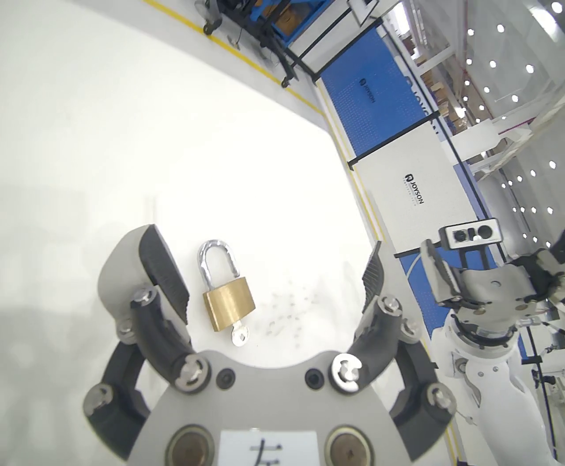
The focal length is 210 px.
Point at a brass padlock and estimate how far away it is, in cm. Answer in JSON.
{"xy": [228, 303], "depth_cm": 17.4}
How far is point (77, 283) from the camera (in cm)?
12.2
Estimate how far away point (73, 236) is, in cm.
12.7
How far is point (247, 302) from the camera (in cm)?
18.8
